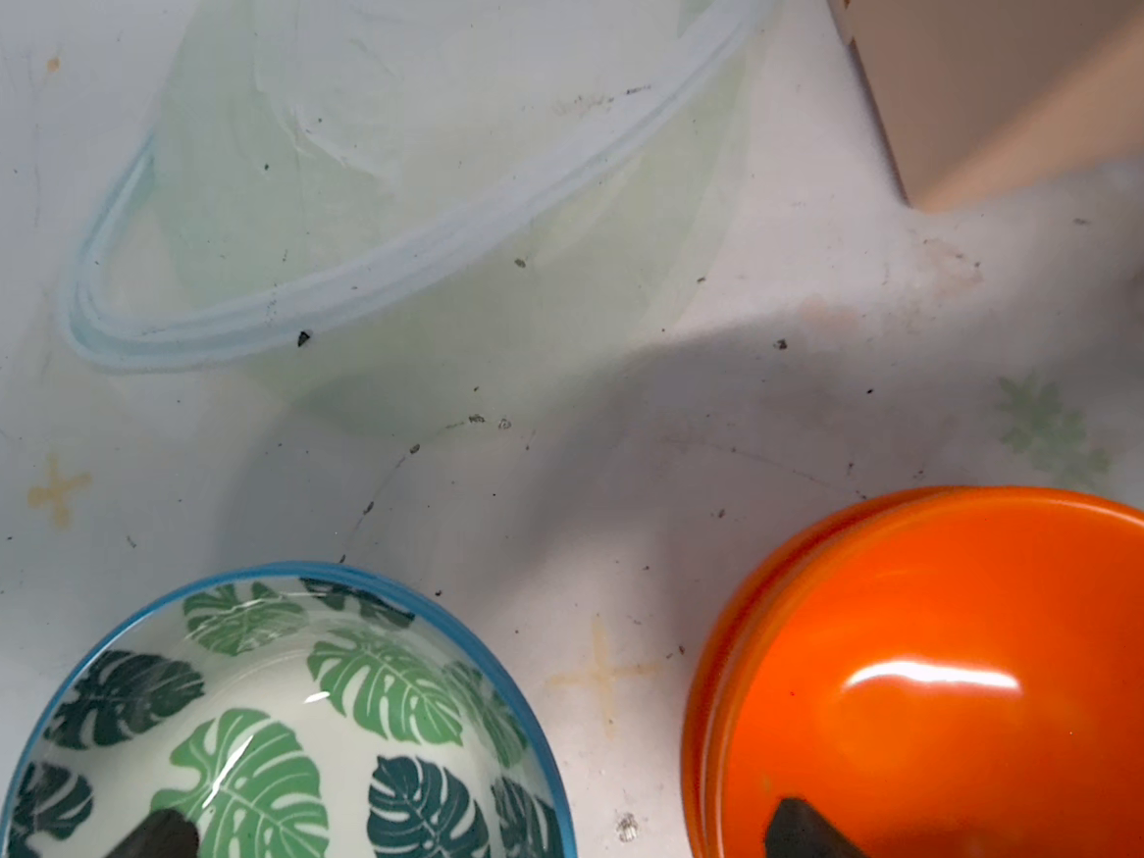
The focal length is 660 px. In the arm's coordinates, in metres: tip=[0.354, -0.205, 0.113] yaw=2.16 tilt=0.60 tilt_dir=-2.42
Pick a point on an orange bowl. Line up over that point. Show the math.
Orange bowl: at (1044, 702)
Where the gripper would land: (499, 722)
Error right in the picture: about 0.123 m
Error up in the picture: about -0.002 m
Picture right, in the arm's axes = (cos(yaw), sin(yaw)) = (cos(2.16), sin(2.16)) = (-0.556, 0.831)
Picture up, in the arm's axes = (-sin(yaw), cos(yaw)) = (-0.831, -0.556)
Move = error right * picture right + error up * picture up = 0.123 * (-0.556, 0.831) + (-0.002) * (-0.831, -0.556) = (-0.067, 0.103) m
New position = tip + move = (0.354, -0.205) + (-0.067, 0.103) = (0.287, -0.102) m
Length of the move = sqrt((-0.067)^2 + 0.103^2) = 0.123 m
Lined up to begin with (within 0.02 m)? 0.123 >= 0.02, so no
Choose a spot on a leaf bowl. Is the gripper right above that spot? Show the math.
Leaf bowl: at (292, 706)
Where the gripper would land: (499, 722)
Error right in the picture: about -0.059 m
Error up in the picture: about -0.009 m (measured in the arm's xy plane; from this camera angle, the point appears above the landing spot)
Picture right, in the arm's axes = (cos(yaw), sin(yaw)) = (cos(2.16), sin(2.16)) = (-0.556, 0.831)
Picture up, in the arm's axes = (-sin(yaw), cos(yaw)) = (-0.831, -0.556)
Move = error right * picture right + error up * picture up = -0.059 * (-0.556, 0.831) + (-0.009) * (-0.831, -0.556) = (0.040, -0.044) m
New position = tip + move = (0.354, -0.205) + (0.040, -0.044) = (0.394, -0.249) m
Length of the move = sqrt(0.040^2 + (-0.044)^2) = 0.059 m
Lined up (within 0.02 m)? 0.059 >= 0.02, so no
